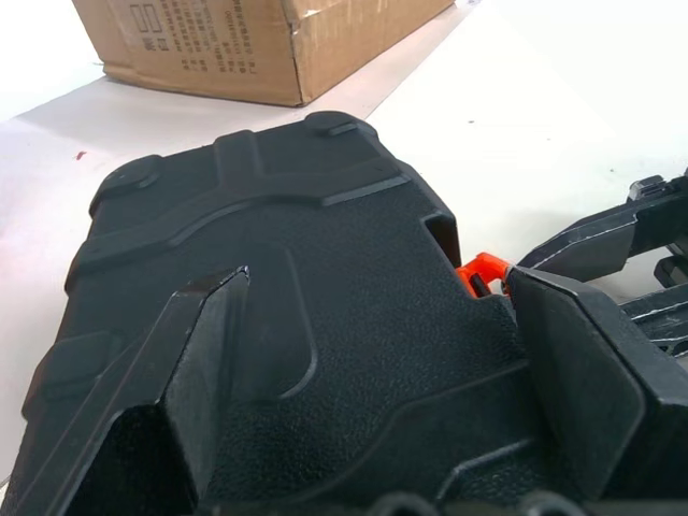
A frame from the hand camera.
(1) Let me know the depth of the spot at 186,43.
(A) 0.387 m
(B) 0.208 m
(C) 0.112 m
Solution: (A)
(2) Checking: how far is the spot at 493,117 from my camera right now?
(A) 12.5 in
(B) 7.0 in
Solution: (A)
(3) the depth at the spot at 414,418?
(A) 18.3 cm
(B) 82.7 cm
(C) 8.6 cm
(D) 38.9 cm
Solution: (C)
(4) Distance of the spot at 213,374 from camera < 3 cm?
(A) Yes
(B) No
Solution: (B)
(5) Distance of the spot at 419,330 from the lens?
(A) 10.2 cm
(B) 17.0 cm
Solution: (A)
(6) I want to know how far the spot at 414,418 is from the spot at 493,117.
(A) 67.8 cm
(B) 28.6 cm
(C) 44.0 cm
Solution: (B)
